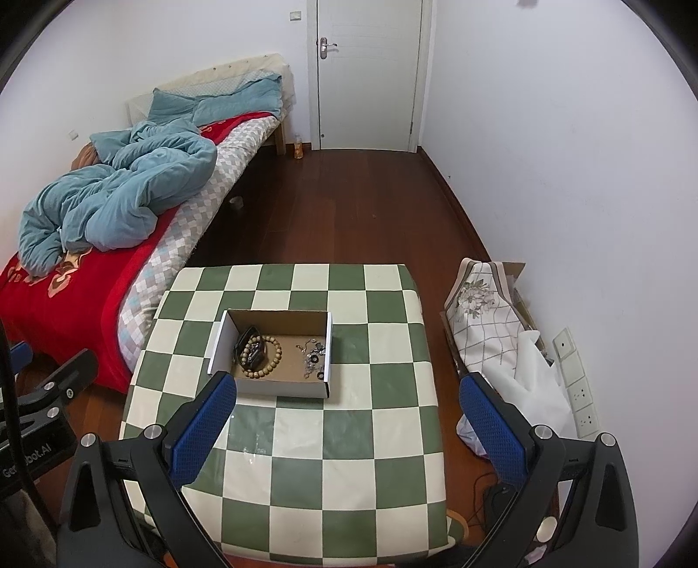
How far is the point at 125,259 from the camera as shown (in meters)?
0.535

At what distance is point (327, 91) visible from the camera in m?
1.700

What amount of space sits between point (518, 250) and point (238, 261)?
1259 mm

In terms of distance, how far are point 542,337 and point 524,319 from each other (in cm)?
10.3

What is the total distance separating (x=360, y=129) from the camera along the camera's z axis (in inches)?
78.49

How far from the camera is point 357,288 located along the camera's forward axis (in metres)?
0.548

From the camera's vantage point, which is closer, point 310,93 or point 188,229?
point 188,229

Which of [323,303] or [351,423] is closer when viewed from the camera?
[351,423]

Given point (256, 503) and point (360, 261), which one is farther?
point (360, 261)

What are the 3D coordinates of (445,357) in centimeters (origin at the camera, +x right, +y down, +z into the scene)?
(36.3, 22.3, 93.6)

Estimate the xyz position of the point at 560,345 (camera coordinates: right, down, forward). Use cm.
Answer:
(69.0, 15.8, 65.7)

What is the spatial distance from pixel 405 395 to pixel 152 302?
604mm

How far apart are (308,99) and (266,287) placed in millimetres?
1996

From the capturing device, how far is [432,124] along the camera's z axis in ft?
5.640

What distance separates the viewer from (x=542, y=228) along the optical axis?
2.453ft

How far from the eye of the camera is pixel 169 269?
601 mm

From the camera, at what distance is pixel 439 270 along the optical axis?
1223 millimetres

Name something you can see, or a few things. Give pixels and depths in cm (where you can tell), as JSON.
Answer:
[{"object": "open cardboard box", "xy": [278, 387], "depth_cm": 36.7}, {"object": "closed white door", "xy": [367, 74], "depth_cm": 158.7}, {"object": "floral fabric bag", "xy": [489, 323], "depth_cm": 76.3}, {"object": "wooden bead bracelet", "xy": [264, 371]}]
